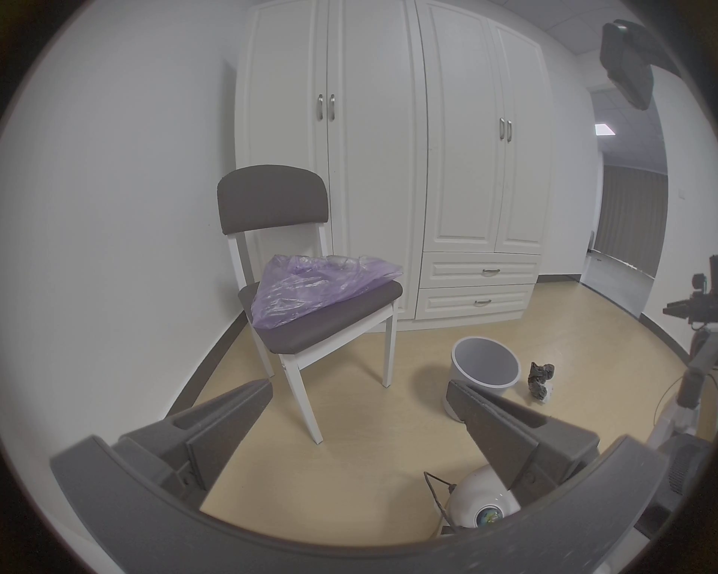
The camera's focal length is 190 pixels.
Is the spot at <397, 197> further back in the scene than the spot at <534, 272>? Return JSON.

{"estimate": false}

Not the pixel distance, the real one: how far is the spot at <397, 197> from the spot at <393, 159> (centimetres)? Return JSON.

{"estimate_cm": 15.7}

What's nearer the camera in this picture, the spot at <273, 313> or the spot at <462, 235>? Return JSON.

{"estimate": "spot at <273, 313>"}

Find the depth of the spot at <457, 121>. Give it in centimetres. Return JSON.

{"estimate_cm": 59.8}

